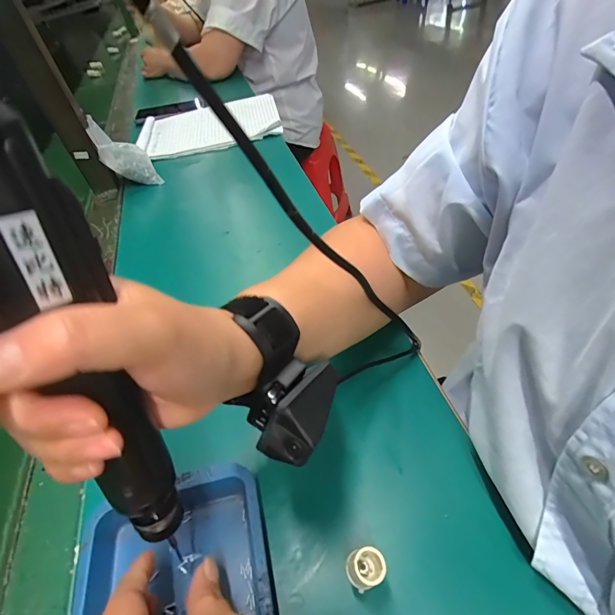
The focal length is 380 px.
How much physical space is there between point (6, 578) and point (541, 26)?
499 mm

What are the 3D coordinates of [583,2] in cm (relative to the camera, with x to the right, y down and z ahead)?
(13.6, -14.9, 18.6)

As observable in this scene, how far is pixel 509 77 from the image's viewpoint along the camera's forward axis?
20.9 centimetres

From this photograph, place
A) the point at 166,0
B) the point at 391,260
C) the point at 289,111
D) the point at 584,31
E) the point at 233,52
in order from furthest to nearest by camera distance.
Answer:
1. the point at 166,0
2. the point at 289,111
3. the point at 233,52
4. the point at 391,260
5. the point at 584,31

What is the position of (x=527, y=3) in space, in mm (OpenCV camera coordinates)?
(118, -162, 203)

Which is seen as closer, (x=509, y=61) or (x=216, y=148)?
(x=509, y=61)

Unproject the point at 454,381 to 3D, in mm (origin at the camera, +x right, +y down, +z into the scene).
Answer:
(172, 86, 443)

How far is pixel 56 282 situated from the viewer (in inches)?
4.91

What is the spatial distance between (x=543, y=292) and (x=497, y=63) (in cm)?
13.2

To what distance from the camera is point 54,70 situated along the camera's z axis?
0.53 metres

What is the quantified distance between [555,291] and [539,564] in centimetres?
16.1

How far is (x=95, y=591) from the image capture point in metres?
0.24

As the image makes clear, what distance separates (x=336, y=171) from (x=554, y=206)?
4.707 feet

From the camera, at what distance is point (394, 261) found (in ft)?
1.06

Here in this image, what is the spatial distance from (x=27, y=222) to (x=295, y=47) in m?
1.22

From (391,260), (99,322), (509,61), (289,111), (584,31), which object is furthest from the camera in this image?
(289,111)

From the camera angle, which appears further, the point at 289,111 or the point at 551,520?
the point at 289,111

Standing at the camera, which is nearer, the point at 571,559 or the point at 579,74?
the point at 579,74

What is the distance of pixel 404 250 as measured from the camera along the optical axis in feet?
1.03

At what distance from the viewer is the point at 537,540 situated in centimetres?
22.3

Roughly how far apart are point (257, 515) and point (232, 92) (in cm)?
112.0

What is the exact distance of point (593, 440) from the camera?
17.7cm

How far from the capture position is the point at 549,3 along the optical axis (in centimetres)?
20.5
